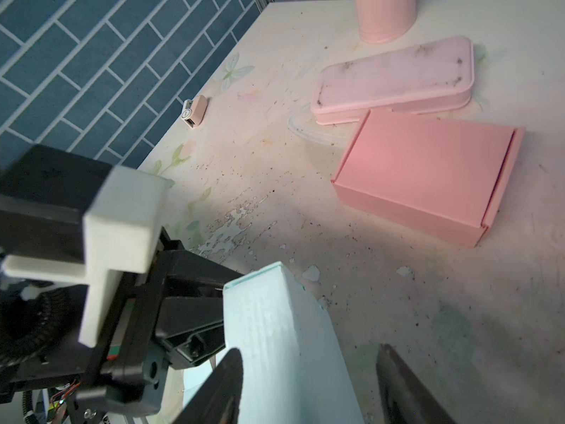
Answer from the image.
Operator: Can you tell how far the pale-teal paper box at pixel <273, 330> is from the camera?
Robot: About 12.3 cm.
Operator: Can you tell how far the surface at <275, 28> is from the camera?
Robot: About 56.8 cm.
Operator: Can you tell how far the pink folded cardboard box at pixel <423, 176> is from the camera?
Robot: About 22.3 cm.
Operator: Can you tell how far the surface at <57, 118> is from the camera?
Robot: About 51.5 cm.
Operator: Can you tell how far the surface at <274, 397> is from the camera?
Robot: About 10.7 cm.
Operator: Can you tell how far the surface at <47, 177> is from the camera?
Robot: About 9.4 cm.
